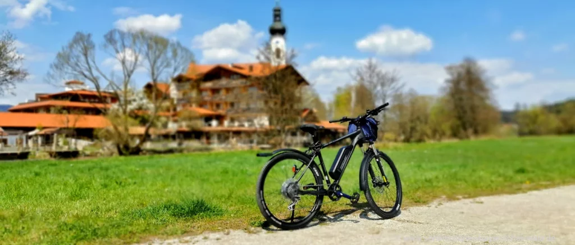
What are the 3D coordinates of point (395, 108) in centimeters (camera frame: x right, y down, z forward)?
(1149, -153, 4334)

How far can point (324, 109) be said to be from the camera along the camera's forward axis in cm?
4281

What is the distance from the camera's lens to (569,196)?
8484 mm

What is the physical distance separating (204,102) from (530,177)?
45.9 meters

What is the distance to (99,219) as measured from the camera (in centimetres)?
463

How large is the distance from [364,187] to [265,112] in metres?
33.1

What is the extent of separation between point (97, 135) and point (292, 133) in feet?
53.7

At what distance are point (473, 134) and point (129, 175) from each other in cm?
6731

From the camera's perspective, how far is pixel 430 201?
7.13 meters

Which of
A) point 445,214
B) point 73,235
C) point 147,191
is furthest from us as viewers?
point 147,191

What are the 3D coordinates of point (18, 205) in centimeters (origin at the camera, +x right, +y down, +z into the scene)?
(-345, 107, 521)

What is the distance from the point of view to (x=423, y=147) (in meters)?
35.4

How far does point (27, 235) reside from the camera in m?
3.94

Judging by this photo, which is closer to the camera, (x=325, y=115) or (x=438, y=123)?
(x=325, y=115)

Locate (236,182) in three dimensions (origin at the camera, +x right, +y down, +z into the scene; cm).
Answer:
(-118, 138, 938)

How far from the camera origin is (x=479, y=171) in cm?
1248

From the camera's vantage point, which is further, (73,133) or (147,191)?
(73,133)

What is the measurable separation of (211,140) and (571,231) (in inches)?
1807

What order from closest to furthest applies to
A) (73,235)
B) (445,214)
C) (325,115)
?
(73,235) < (445,214) < (325,115)

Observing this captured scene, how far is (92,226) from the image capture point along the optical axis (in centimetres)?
425

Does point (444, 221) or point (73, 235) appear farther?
point (444, 221)

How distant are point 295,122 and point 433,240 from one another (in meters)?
31.6
